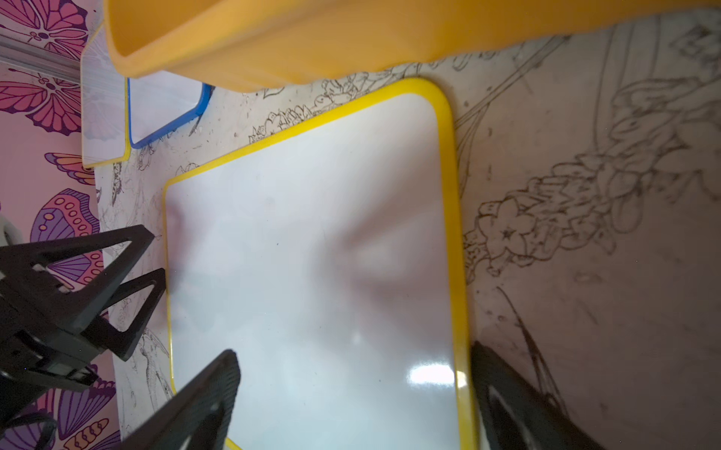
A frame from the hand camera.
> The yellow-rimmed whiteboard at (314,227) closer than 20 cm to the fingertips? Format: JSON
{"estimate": true}
